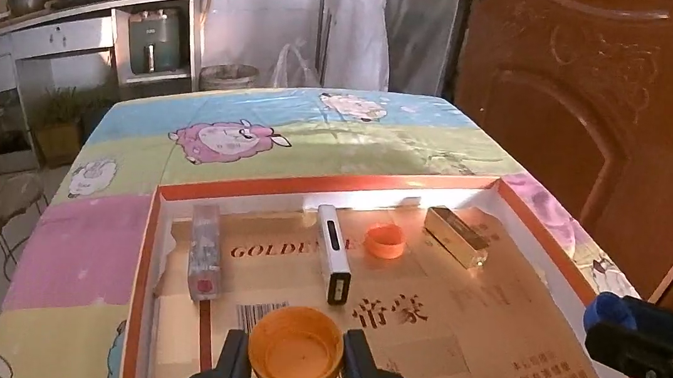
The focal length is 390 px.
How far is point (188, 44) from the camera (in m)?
1.435
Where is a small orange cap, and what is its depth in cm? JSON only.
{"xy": [384, 241], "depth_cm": 27.3}
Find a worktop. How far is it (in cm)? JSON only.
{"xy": [69, 255], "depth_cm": 25.5}
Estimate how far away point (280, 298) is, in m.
0.234
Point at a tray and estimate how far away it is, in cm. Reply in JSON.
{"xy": [140, 298], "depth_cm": 20.2}
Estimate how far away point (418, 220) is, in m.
0.308
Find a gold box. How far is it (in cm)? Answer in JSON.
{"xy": [457, 234], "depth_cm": 26.9}
